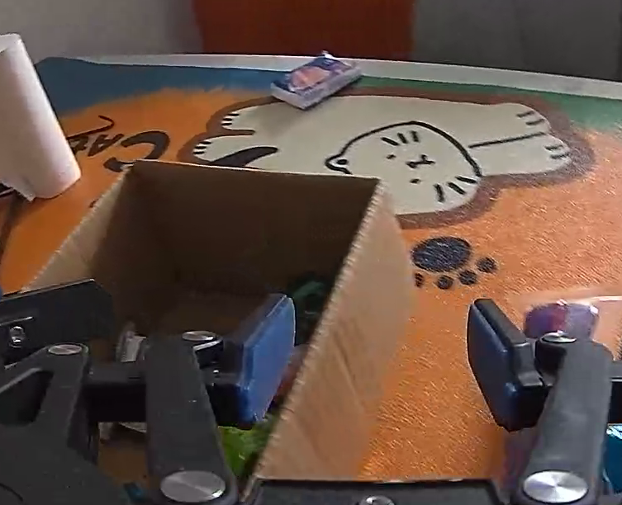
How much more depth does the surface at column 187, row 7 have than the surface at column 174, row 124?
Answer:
507 mm
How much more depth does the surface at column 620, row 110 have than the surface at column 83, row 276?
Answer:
130 mm
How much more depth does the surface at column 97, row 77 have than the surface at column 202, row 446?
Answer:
647 mm
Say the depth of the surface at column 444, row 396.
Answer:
307 mm
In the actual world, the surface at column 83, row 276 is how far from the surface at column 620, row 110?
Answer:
413 mm
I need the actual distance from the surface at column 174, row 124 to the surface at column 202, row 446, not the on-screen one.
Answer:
548 mm
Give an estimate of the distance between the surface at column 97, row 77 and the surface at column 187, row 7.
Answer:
450 mm
